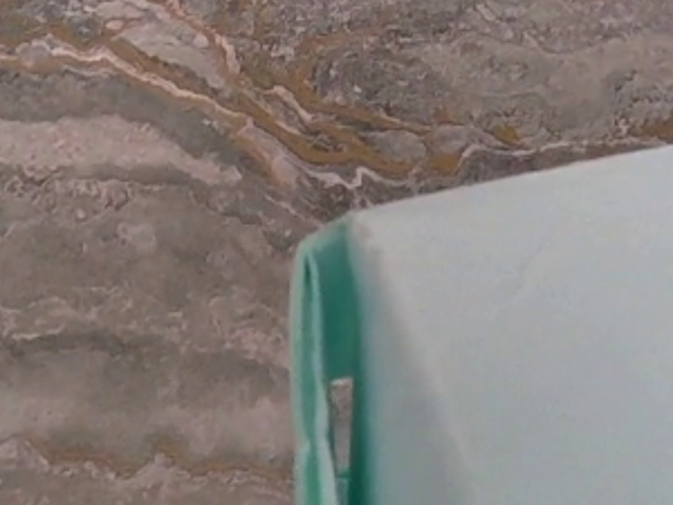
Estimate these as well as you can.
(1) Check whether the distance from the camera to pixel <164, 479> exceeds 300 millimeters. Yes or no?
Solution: No
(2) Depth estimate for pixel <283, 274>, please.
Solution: 158 millimeters
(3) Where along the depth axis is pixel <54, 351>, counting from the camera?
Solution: 145 millimeters
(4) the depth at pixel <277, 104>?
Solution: 172 millimeters
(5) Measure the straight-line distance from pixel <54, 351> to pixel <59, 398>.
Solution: 8 millimeters
